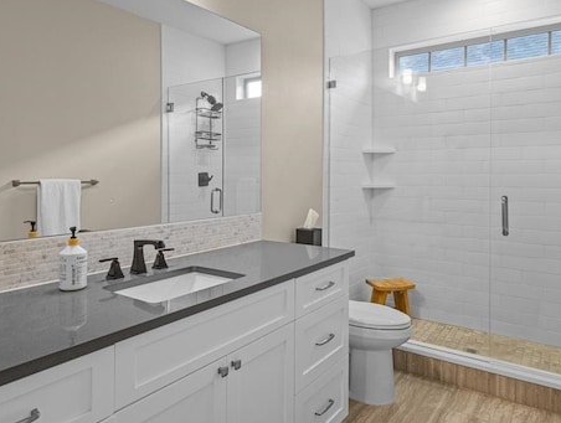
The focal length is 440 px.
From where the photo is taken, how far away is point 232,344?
1.44 meters

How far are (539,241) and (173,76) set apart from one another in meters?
2.55

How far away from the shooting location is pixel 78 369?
978 mm

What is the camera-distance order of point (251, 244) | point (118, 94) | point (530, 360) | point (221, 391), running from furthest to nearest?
point (530, 360) > point (251, 244) > point (118, 94) > point (221, 391)

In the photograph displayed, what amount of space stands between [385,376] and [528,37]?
2.48 m

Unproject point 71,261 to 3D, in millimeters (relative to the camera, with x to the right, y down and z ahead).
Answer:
(-650, 152, 1372)

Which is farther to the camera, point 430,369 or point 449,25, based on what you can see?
point 449,25

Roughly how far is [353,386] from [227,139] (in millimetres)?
1535

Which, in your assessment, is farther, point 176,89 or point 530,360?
point 530,360

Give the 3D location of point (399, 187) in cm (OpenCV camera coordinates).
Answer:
(92, -19, 345)

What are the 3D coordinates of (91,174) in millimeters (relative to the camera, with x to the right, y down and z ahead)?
(-696, -138, 1602)

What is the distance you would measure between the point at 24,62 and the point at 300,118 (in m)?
1.73

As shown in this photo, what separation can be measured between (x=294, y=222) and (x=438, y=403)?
4.21 feet

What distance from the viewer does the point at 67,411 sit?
38.1 inches

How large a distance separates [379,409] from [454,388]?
1.90 feet

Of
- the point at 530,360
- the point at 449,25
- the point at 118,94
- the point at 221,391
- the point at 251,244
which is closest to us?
the point at 221,391

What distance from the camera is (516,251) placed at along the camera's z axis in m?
3.03

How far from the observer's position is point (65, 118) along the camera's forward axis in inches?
59.2

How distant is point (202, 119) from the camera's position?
6.79ft

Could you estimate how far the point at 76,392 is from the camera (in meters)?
0.98

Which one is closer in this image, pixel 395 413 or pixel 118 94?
pixel 118 94

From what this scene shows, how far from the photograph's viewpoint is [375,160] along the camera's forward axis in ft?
11.6

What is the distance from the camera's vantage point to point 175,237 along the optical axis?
196cm
